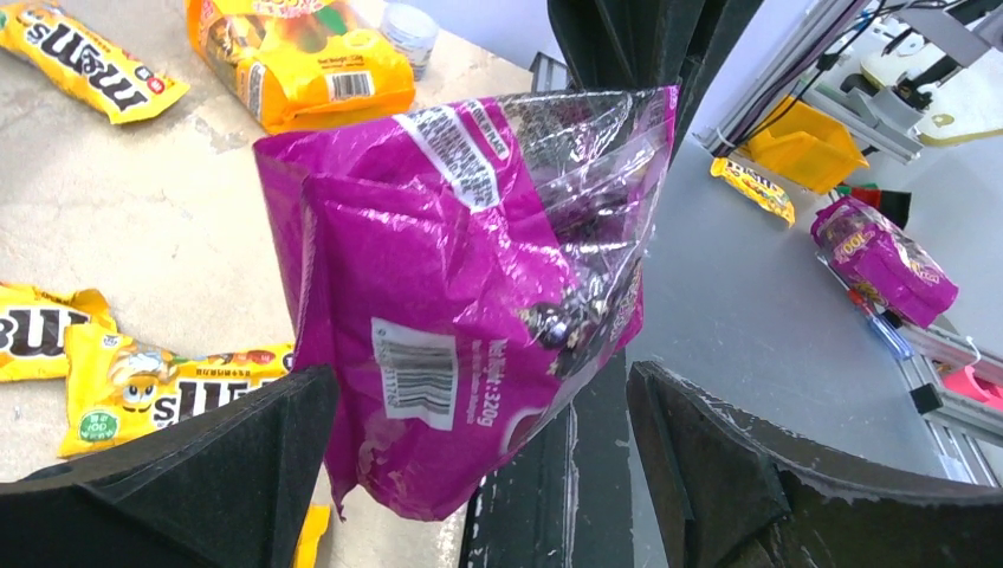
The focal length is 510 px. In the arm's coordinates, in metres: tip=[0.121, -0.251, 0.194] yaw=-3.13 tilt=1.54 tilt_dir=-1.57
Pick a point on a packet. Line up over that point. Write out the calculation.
Packet: pixel (92, 68)
Spot straight below the gripper: (482, 374)
Error right in the picture ≈ -0.252 m
Error up in the picture ≈ 0.276 m
Picture right, in the arm's axes = (cos(yaw), sin(yaw)) = (cos(-3.13), sin(-3.13)) = (-1.000, -0.012)
Picture up, in the arm's axes = (-sin(yaw), cos(yaw)) = (0.012, -1.000)
Move = error right × picture right + error up × picture up = -0.252 × (-1.000, -0.012) + 0.276 × (0.012, -1.000) = (0.255, -0.273) m
Target = tip + move = (0.121, -0.251) + (0.255, -0.273) = (0.376, -0.524) m
Distance to move = √(0.255² + (-0.273)²) = 0.374 m
Already lined up (within 0.02 m)? 0.374 ≥ 0.02, so no
